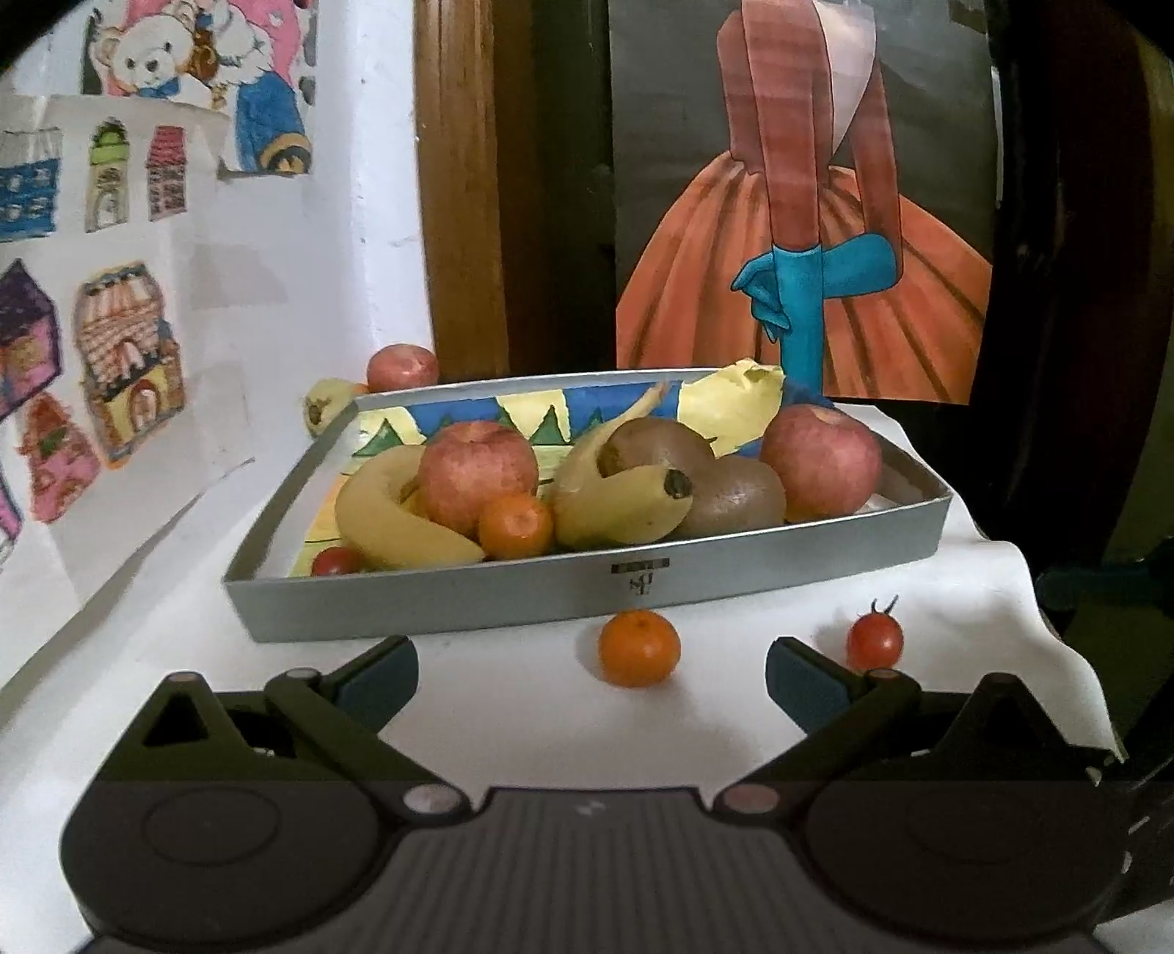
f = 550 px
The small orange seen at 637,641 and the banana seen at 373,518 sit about 147 mm from each other.
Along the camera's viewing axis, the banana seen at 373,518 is 256 mm out.
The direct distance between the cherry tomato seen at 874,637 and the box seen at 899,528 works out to 69 mm.
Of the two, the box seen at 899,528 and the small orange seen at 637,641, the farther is the box.
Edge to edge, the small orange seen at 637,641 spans 30 mm.
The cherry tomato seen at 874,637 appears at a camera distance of 190 mm.
